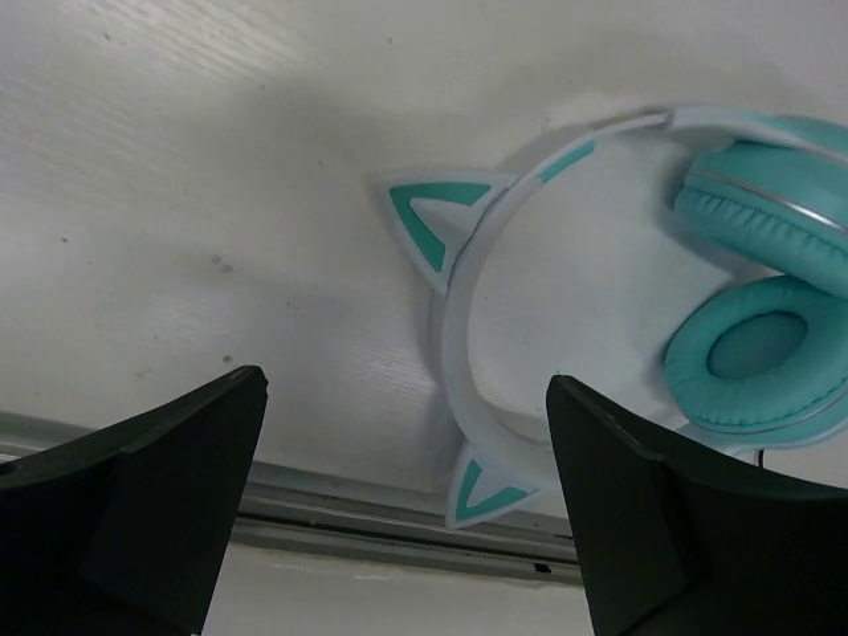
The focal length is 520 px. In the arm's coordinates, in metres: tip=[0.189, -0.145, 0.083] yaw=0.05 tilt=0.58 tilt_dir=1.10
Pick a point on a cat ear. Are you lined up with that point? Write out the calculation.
Cat ear: at (433, 208)
Where the gripper would land: (352, 295)
Gap right in the image ≈ 0.027 m
Gap up in the image ≈ 0.039 m
Image right, in the arm's axes = (cos(yaw), sin(yaw)) = (cos(0.05), sin(0.05)) = (0.999, 0.050)
Image up, in the arm's axes = (-sin(yaw), cos(yaw)) = (-0.050, 0.999)
Move = gap right × image right + gap up × image up = 0.027 × (0.999, 0.050) + 0.039 × (-0.050, 0.999) = (0.025, 0.040) m
Goal = tip + move = (0.189, -0.145) + (0.025, 0.040) = (0.214, -0.105) m
Length of the move = √(0.025² + 0.040²) = 0.047 m
Lined up (within 0.02 m)? 0.047 ≥ 0.02, so no
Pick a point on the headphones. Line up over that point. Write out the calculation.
Headphones: at (758, 358)
Where the gripper would land: (352, 295)
Gap right in the image ≈ 0.180 m
Gap up in the image ≈ -0.032 m
Image right, in the arm's axes = (cos(yaw), sin(yaw)) = (cos(0.05), sin(0.05)) = (0.999, 0.050)
Image up, in the arm's axes = (-sin(yaw), cos(yaw)) = (-0.050, 0.999)
Move = gap right × image right + gap up × image up = 0.180 × (0.999, 0.050) + (-0.032) × (-0.050, 0.999) = (0.181, -0.023) m
Goal = tip + move = (0.189, -0.145) + (0.181, -0.023) = (0.370, -0.168) m
Length of the move = √(0.181² + (-0.023)²) = 0.182 m
Lined up before the move (within 0.02 m)? 0.182 ≥ 0.02, so no
